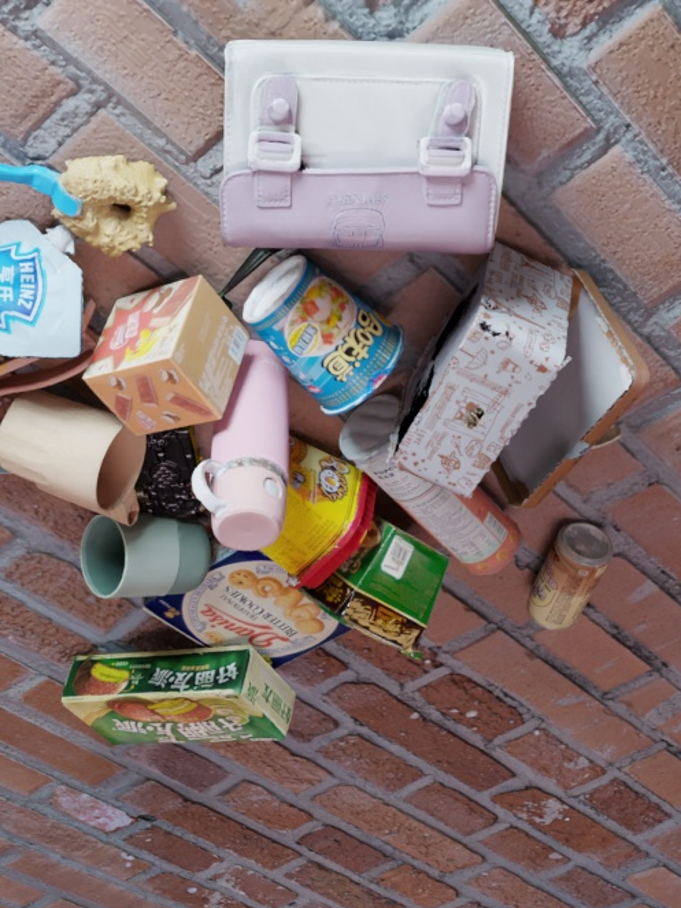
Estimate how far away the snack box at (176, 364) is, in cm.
104.0
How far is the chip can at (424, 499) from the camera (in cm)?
119.1
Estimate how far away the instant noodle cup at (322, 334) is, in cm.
103.7
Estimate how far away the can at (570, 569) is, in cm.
129.8
